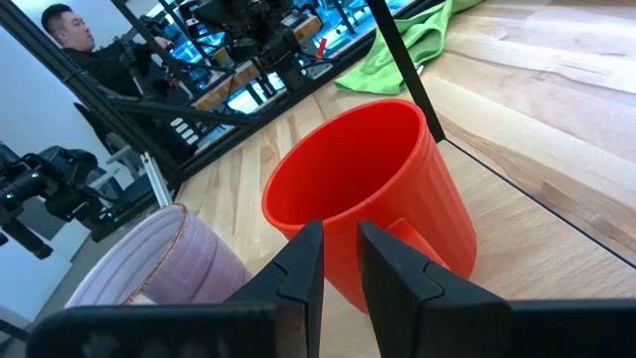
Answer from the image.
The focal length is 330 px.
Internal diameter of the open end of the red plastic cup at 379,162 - 8.0 centimetres
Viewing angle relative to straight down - 62°
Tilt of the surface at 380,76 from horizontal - 8°
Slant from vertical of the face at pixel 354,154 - 10°
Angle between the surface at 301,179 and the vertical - 7°
